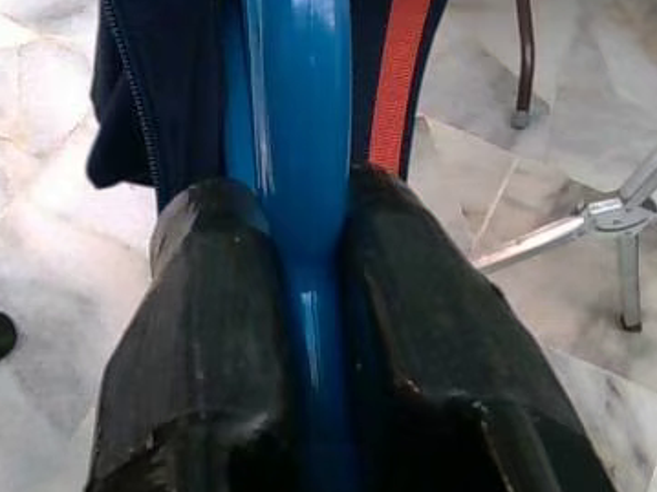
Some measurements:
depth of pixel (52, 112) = 41.2 in.
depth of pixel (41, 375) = 34.5 in.
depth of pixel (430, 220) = 3.2 in.
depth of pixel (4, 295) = 35.7 in.
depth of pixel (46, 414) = 33.8 in.
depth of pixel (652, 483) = 40.9 in.
